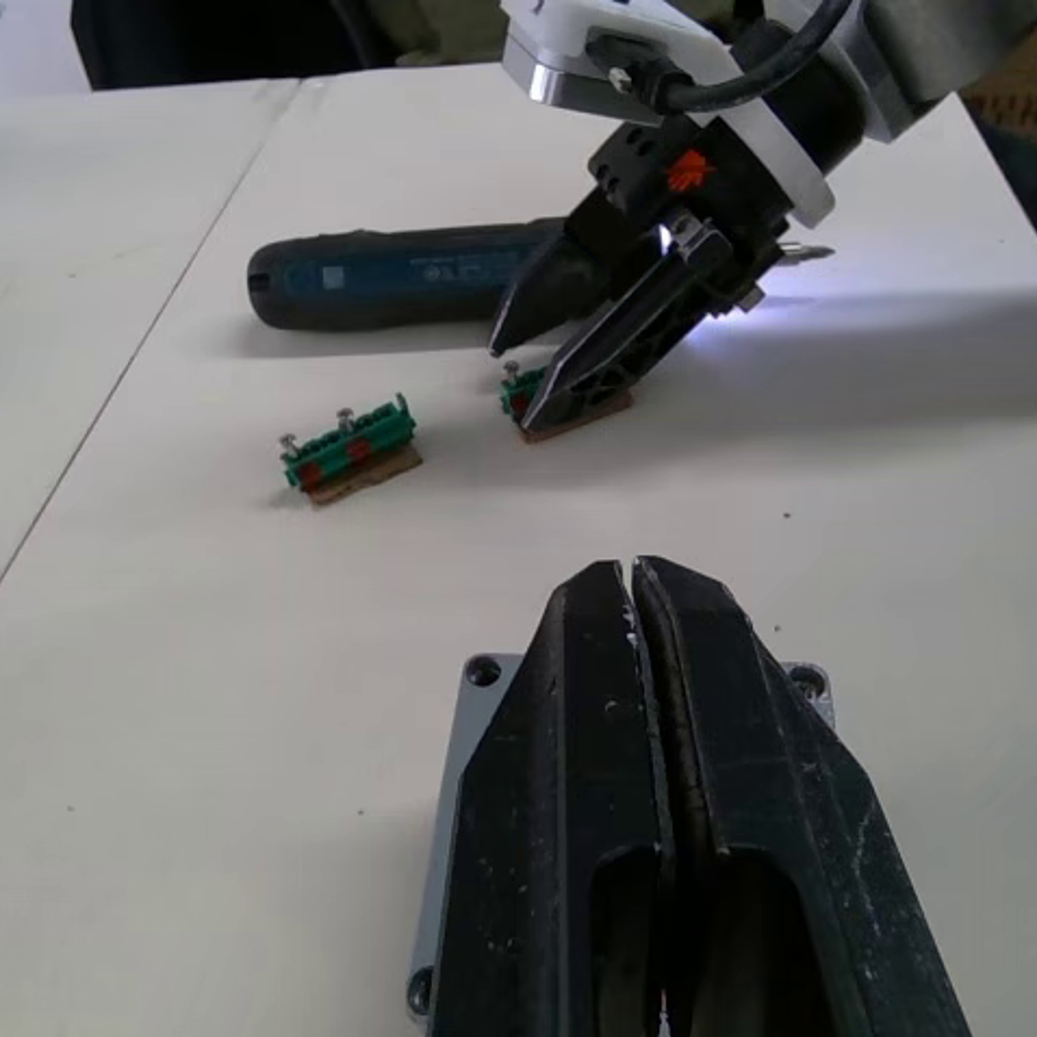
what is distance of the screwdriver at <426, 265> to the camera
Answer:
33.0 cm
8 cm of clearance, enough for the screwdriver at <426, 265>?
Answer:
yep
